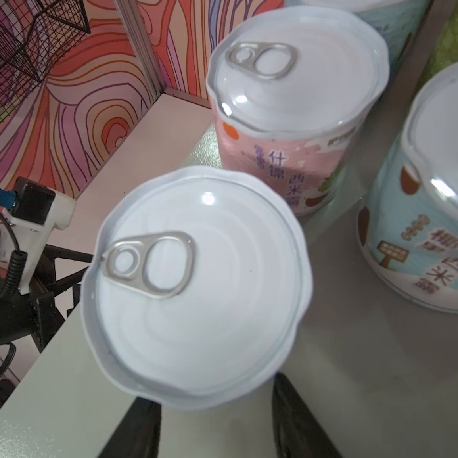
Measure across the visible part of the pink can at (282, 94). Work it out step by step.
True size ≈ 7.3 cm
Edges: (209, 61), (359, 130)
Apparent size = √((359 - 209)² + (130 - 61)²) = 165 px
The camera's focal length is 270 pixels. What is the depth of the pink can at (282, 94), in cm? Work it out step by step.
Depth = focal length · true size / apparent size = 270 · 7.3 / 165 = 11.9 cm
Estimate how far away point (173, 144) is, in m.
0.677
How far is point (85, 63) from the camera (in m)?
0.611
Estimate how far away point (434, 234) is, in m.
0.090
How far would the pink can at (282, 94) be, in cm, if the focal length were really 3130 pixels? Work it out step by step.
Depth = focal length · true size / apparent size = 3130 · 7.3 / 165 = 138.5 cm
